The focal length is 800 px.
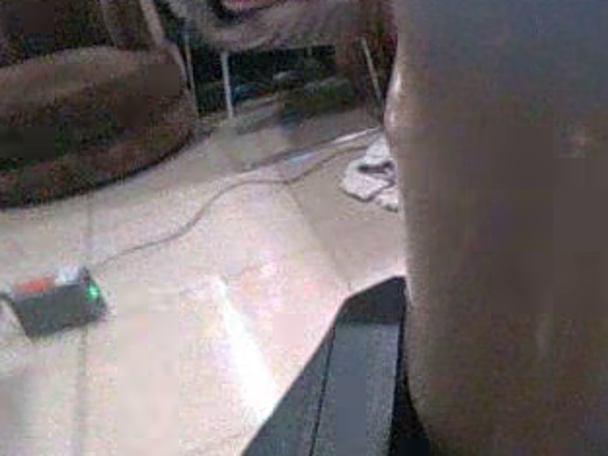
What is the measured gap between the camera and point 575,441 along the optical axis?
0.060 m

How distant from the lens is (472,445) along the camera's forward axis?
2.46 inches

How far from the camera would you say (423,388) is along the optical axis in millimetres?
64

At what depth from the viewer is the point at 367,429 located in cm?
6.4
